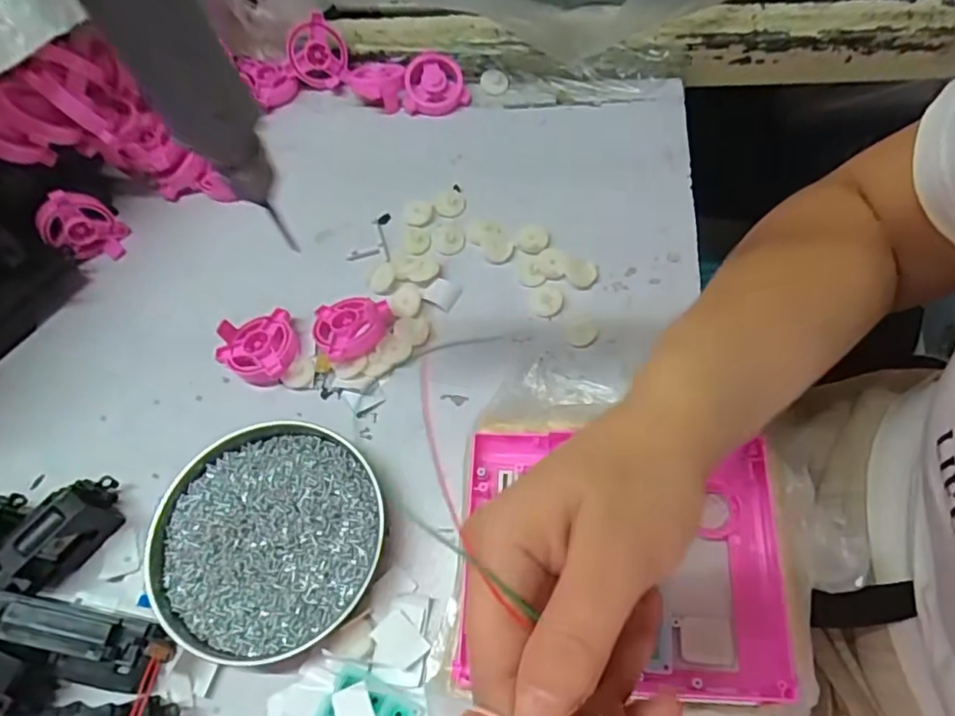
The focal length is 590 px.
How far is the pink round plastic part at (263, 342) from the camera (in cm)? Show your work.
Edges: (215, 350), (300, 350)
Physical span: about 5.9 cm
Span in pixels = 300 - 215 = 85 px
Distance from the camera = focal length * physical span / span in pixels = 590 * 5.9 / 85 = 41.0 cm
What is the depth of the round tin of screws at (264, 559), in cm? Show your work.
Edges: (261, 423), (261, 667)
Physical span: about 14.6 cm
Span in pixels = 667 - 423 = 244 px
Distance from the camera = focal length * physical span / span in pixels = 590 * 14.6 / 244 = 35.3 cm
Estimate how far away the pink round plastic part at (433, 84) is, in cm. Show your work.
Edges: (404, 94), (470, 94)
Physical span: about 5.6 cm
Span in pixels = 470 - 404 = 66 px
Distance from the camera = focal length * physical span / span in pixels = 590 * 5.6 / 66 = 50.1 cm
